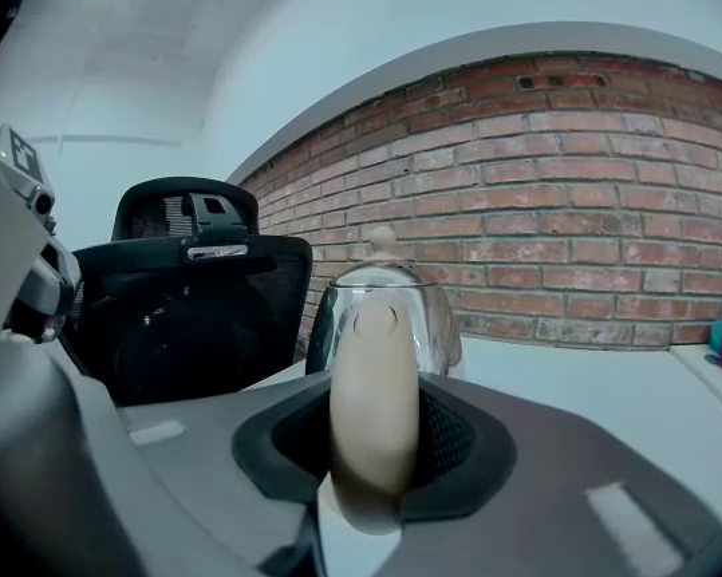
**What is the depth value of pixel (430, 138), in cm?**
It's 43.4 centimetres away.

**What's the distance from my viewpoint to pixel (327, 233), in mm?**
I'd say 726 millimetres.

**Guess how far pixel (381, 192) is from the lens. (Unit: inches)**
Pixel (381, 192) sits about 22.0 inches away.

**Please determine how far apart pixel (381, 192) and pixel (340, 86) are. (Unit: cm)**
They're about 33.4 centimetres apart.

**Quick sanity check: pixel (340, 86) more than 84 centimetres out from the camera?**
Nope.

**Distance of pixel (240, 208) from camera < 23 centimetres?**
Nope.

